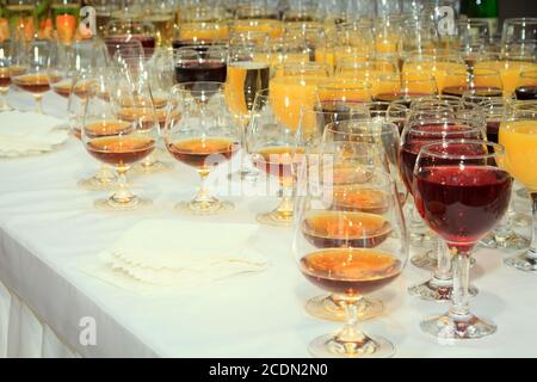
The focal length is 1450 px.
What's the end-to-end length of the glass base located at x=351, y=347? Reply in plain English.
It's about 6.5 cm long.
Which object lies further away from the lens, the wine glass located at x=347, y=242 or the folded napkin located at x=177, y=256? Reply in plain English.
The folded napkin is further away.
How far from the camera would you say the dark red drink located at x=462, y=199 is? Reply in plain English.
The camera is 111.6 cm from the dark red drink located at x=462, y=199.
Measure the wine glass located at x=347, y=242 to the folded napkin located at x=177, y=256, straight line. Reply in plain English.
About 22.5 cm, straight-line.
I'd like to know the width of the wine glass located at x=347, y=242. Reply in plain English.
roughly 8.5 cm
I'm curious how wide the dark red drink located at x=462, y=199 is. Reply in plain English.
Just about 7.2 cm.
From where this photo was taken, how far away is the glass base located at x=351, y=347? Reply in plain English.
It's roughly 111.0 cm from the lens.
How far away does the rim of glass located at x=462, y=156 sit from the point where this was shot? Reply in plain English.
Around 114.2 cm.
